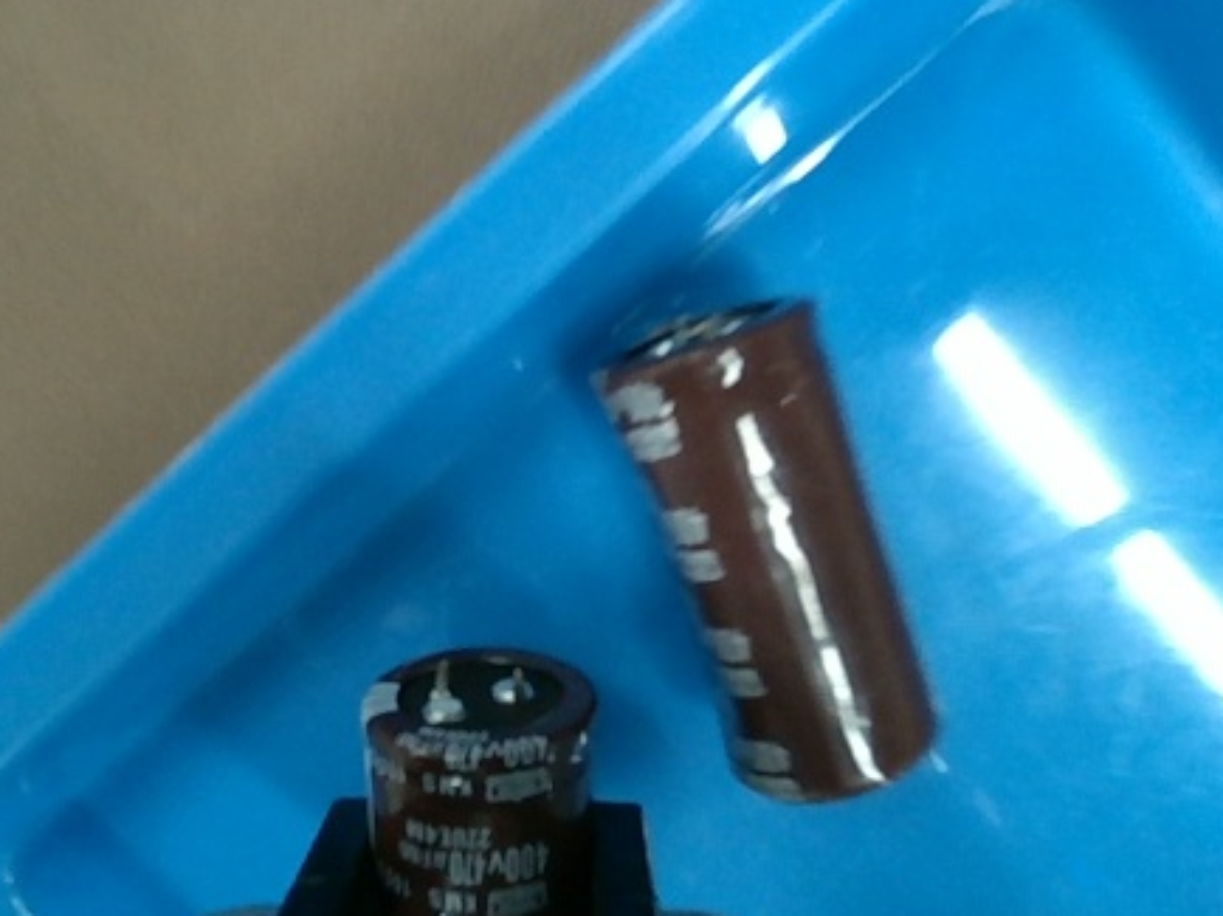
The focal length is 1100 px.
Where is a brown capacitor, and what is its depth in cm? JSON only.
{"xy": [480, 852], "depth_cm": 13.1}
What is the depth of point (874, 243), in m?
0.148
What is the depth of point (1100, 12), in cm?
13.8
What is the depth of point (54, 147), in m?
0.156
